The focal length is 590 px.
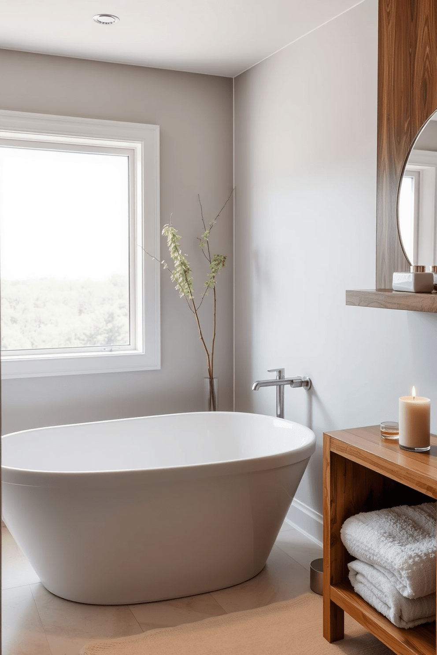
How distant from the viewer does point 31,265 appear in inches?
130

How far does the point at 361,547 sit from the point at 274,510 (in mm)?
586

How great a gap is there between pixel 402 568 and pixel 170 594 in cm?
105

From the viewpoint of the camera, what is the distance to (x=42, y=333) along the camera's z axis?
3.31 metres

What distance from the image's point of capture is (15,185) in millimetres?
3244

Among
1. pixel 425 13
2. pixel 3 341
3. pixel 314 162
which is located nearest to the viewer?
pixel 425 13

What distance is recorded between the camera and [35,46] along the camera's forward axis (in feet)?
9.77

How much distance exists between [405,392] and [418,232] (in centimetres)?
62

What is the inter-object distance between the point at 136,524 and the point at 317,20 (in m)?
2.30

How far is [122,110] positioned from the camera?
129 inches

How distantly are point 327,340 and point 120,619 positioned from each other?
147cm

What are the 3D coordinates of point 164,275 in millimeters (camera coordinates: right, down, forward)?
(-313, -303, 3457)

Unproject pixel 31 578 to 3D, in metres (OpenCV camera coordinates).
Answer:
(-0.80, 1.08, 2.54)

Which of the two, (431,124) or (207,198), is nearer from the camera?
(431,124)

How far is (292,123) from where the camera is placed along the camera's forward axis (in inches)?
117

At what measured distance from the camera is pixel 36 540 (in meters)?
2.24

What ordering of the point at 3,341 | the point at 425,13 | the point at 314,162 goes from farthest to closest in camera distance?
the point at 3,341 → the point at 314,162 → the point at 425,13

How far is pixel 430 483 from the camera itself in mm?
1612

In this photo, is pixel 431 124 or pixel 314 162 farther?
pixel 314 162

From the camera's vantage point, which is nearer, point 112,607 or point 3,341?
point 112,607

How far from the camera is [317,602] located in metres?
2.35

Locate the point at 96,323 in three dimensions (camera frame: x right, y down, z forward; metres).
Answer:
(-0.71, -0.02, 3.44)

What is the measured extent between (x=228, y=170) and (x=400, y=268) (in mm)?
1645
